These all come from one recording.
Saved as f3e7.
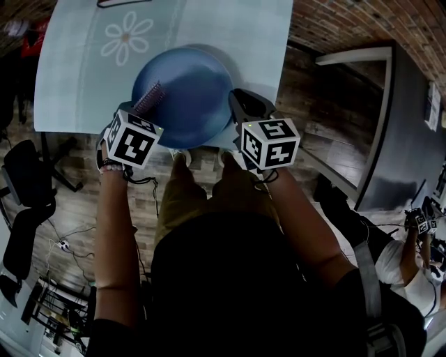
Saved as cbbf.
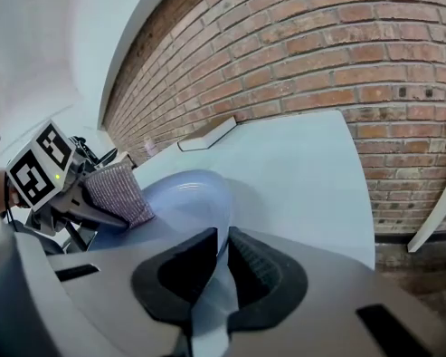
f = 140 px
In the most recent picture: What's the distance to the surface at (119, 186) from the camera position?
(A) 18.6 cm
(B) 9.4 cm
A
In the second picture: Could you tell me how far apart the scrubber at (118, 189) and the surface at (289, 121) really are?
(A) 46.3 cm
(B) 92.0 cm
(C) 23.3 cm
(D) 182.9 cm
A
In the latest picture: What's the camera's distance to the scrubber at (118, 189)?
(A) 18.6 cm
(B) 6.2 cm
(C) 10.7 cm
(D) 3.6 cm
A
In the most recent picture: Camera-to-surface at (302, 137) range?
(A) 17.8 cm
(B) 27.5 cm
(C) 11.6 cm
B
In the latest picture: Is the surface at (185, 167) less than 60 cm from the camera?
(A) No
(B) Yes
B
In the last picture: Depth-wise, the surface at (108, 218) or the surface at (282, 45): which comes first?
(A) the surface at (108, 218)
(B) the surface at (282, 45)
A
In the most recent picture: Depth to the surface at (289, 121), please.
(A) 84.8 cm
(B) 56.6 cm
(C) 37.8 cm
C
